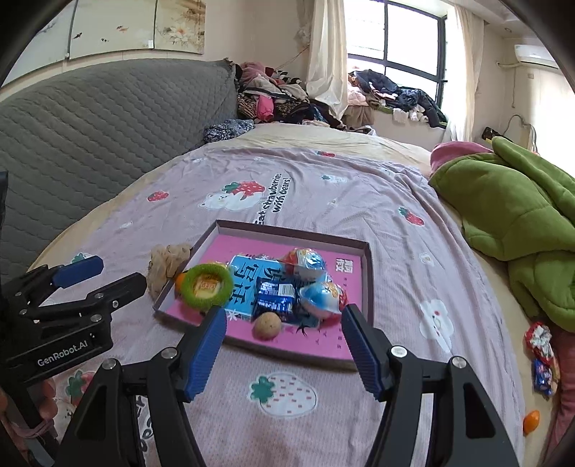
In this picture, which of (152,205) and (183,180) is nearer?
(152,205)

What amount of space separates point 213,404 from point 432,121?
3.03 metres

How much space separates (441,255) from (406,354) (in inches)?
16.95

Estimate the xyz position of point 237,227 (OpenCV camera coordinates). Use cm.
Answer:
(-9.6, -4.7, 42.9)

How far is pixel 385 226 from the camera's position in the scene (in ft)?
1.52

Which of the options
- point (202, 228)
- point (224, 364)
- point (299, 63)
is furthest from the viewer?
point (299, 63)

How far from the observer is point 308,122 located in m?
1.57

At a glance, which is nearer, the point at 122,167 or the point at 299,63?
the point at 122,167

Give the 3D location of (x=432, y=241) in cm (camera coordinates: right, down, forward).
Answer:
(33.7, -2.2, 42.4)

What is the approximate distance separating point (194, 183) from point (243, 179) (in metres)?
0.15

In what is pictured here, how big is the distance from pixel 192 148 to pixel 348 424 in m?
1.30

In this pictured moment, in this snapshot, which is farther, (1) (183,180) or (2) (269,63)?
(2) (269,63)

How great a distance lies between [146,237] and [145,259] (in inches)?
3.13

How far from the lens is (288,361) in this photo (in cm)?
25.0

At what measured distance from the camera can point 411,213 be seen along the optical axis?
50.3 centimetres

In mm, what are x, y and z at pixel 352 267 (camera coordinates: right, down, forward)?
(116, 27, 370)

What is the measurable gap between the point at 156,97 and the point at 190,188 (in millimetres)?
649

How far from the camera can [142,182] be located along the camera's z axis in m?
0.66

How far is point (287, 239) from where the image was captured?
414 mm

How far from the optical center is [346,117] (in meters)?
2.06

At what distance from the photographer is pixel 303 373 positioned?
0.24 m

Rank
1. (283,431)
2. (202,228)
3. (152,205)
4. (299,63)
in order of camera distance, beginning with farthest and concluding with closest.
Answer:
1. (299,63)
2. (152,205)
3. (202,228)
4. (283,431)

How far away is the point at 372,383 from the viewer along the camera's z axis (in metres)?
0.07
